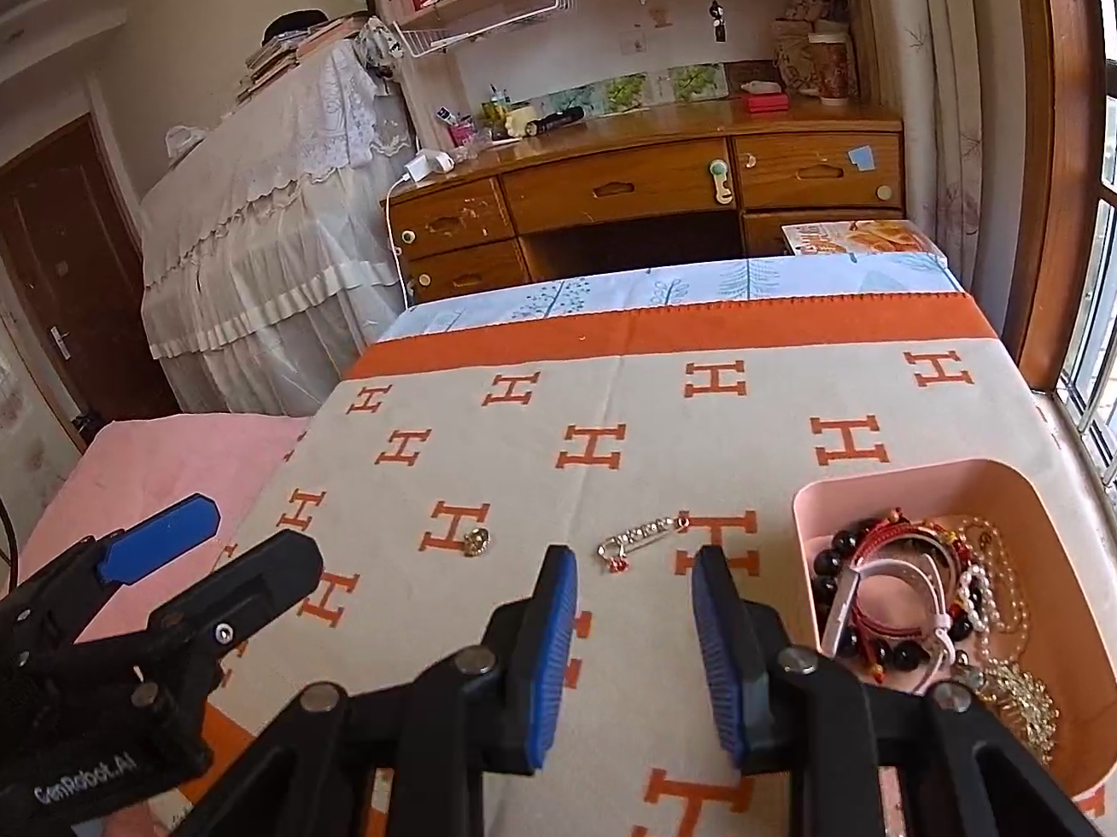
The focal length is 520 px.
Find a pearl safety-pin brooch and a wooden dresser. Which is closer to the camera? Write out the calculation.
Pearl safety-pin brooch: at (623, 543), depth ≈ 29.4 cm
Wooden dresser: at (623, 192), depth ≈ 99.6 cm
Compare the depths: 29.4 < 99.6
Closer: pearl safety-pin brooch
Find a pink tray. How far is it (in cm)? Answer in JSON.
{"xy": [998, 500], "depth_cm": 22.5}
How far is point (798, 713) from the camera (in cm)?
6.8
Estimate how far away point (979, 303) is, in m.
0.874
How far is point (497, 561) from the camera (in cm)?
30.4
